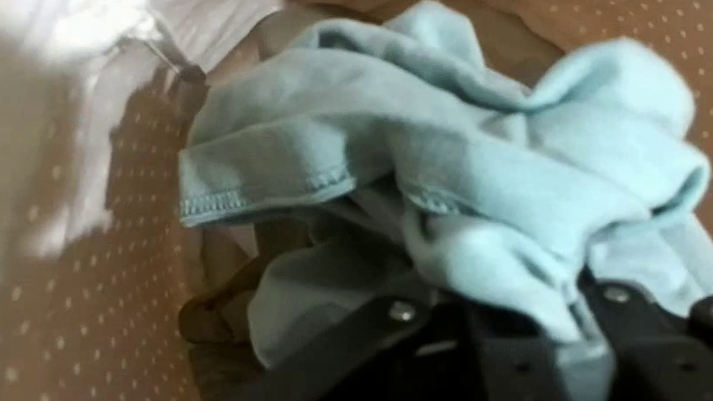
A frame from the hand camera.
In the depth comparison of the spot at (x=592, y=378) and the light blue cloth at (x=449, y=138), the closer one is the spot at (x=592, y=378).
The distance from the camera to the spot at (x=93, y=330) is 26.6 centimetres.
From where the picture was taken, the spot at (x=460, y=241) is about 12.2 centimetres away.
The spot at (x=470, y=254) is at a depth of 12.0 centimetres.
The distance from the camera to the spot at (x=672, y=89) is 14.0 centimetres.
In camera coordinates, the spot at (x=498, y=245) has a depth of 12.2 centimetres.
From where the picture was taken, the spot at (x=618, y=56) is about 13.6 centimetres away.
